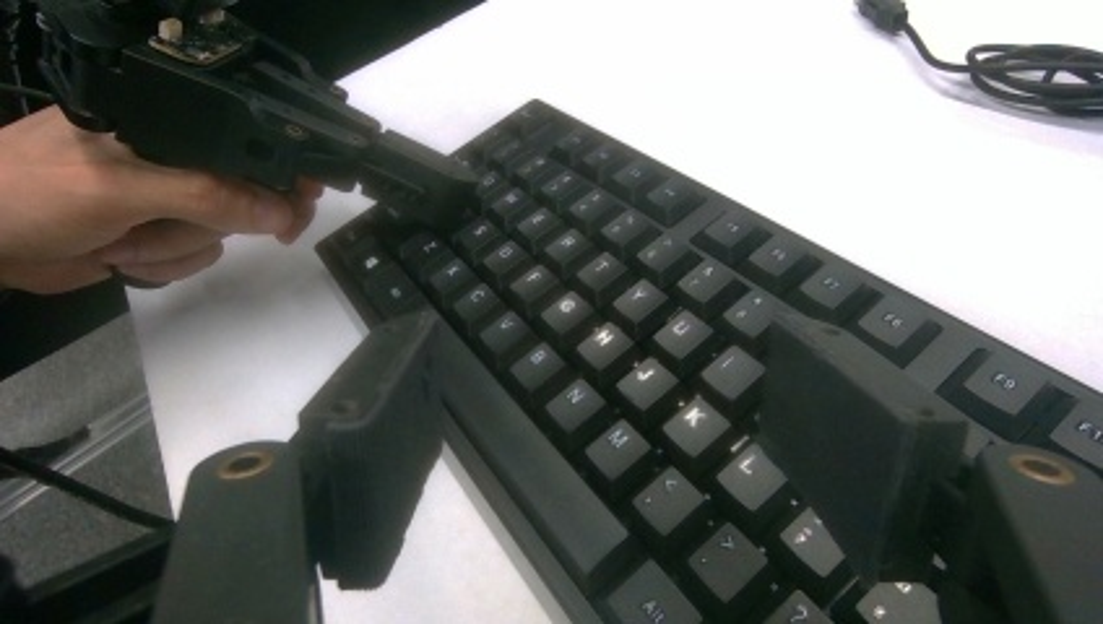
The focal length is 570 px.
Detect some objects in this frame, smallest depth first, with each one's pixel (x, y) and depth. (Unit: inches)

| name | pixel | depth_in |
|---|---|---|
| black keyboard | [610, 313] | 7.2 |
| coiled black cable | [1060, 79] | 8.9 |

